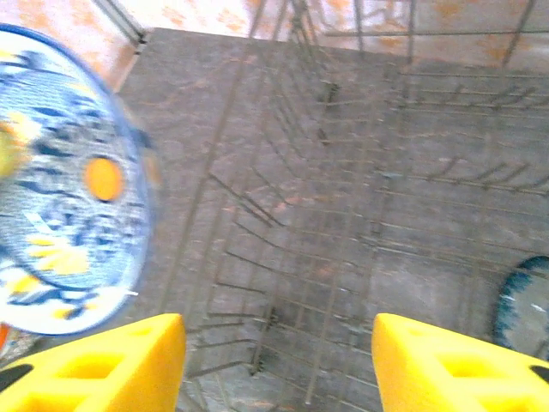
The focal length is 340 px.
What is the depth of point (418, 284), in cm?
39.7
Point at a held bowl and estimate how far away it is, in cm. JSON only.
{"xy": [69, 215], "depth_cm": 17.5}
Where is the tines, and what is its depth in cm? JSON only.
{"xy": [263, 213], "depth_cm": 49.2}
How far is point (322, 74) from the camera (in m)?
0.540
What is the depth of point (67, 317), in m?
0.140
